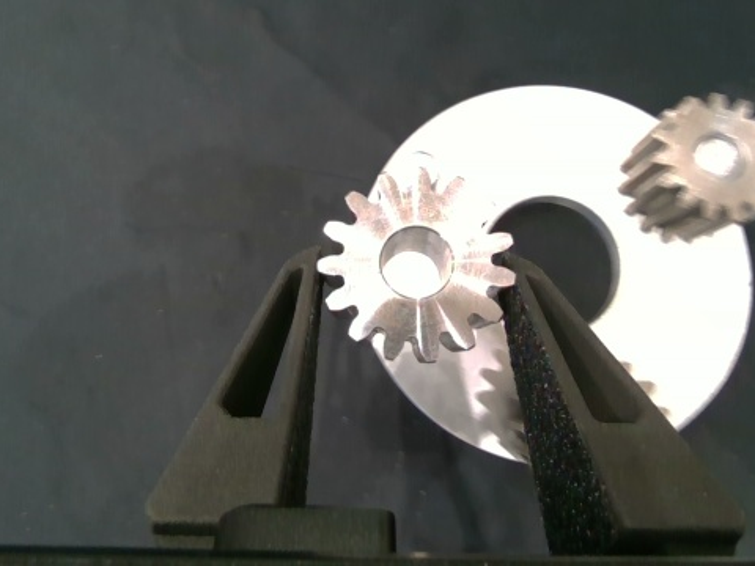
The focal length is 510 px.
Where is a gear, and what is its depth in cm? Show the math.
Pixel: (702, 165)
Edges: (683, 99), (723, 225)
Size in the image = √((723 - 683)² + (225 - 99)²) = 132 px
Physical size ≈ 4.3 cm
Distance from the camera = focal length · physical size / size in the image = 510 · 4.3 / 132 = 16.6 cm
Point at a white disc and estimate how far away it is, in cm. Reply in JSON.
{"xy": [537, 142], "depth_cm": 18.9}
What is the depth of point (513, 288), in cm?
10.7
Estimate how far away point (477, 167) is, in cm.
18.9
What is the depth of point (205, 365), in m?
0.187
